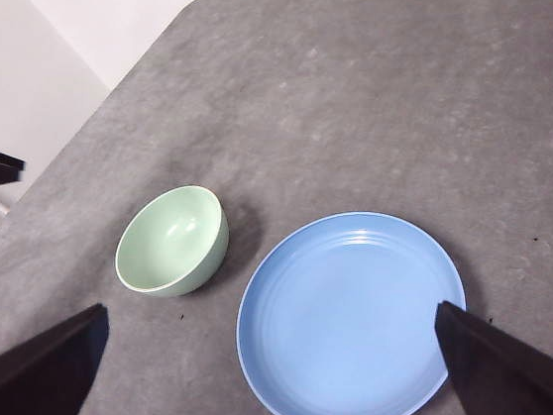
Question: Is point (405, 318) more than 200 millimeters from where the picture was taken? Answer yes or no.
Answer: yes

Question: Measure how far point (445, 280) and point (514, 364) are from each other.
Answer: Roughly 299 millimeters in a straight line.

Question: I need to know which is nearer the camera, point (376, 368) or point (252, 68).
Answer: Pretty sure it's point (376, 368).

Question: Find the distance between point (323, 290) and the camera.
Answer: Approximately 422 millimeters.

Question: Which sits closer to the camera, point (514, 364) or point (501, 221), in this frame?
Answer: I'd say point (514, 364).

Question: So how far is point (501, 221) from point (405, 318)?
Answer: Approximately 121 millimeters.

